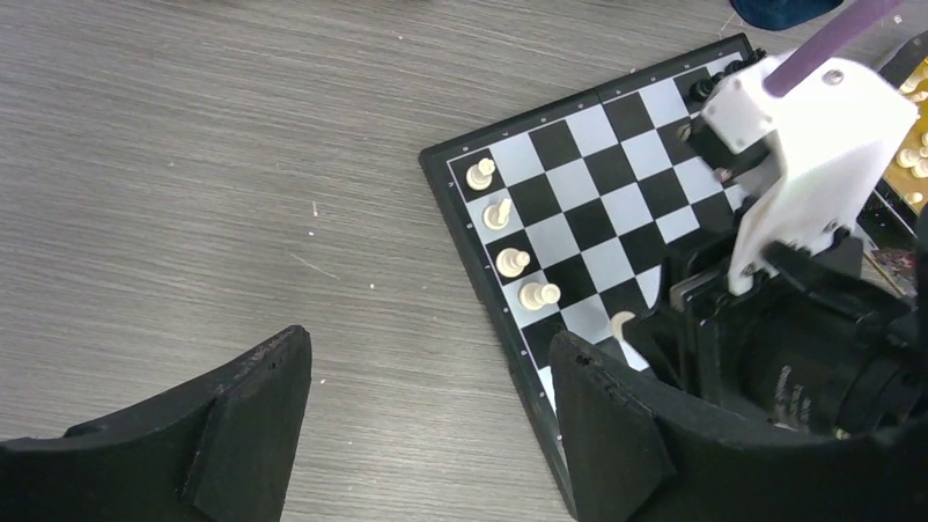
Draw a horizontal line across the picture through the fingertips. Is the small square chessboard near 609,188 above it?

yes

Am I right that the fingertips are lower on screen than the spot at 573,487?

no

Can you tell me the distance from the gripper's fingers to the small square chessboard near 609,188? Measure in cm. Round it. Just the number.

27

